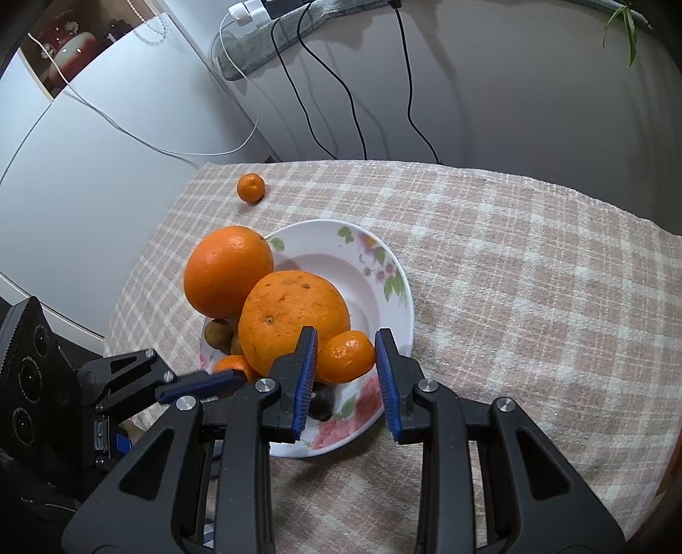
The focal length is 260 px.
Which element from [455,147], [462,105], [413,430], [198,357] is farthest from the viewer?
[455,147]

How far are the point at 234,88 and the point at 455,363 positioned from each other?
0.659 m

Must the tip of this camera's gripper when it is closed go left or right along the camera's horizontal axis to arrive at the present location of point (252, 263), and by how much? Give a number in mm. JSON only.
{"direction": "left", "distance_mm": 63}

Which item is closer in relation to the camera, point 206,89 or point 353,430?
point 353,430

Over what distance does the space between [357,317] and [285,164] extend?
25.9 cm

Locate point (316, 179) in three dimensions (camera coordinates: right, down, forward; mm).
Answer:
(-32, -105, 297)

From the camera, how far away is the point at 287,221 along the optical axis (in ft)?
0.914

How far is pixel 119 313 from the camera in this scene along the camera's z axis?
1.185 ft

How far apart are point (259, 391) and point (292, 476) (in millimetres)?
132

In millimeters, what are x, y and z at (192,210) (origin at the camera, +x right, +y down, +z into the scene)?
(-269, -103, 405)

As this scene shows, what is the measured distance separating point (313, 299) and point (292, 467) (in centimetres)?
12.8

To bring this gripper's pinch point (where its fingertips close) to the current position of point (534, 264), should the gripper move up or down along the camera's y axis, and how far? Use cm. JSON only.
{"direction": "up", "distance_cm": 3.9}

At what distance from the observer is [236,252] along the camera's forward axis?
166 mm

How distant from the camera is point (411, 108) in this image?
1.182 ft

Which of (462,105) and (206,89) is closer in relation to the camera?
(462,105)

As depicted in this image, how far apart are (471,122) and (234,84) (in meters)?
0.504

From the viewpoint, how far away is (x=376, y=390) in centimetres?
13.4

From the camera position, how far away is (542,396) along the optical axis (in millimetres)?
113

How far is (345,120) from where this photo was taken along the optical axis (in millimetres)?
453

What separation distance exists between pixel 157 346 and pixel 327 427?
26.9 centimetres

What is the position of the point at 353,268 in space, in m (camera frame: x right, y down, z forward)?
(0.007, 0.000, 0.190)

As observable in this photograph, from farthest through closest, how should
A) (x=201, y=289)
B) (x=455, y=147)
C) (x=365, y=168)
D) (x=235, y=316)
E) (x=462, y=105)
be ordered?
(x=455, y=147)
(x=462, y=105)
(x=365, y=168)
(x=235, y=316)
(x=201, y=289)

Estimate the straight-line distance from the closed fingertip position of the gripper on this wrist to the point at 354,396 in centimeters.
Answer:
4.2

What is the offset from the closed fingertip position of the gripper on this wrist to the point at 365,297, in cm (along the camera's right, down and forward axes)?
(1.4, -1.7, 5.0)

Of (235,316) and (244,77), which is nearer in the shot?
(235,316)

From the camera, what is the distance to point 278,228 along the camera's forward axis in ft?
0.916

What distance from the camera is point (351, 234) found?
0.192 meters
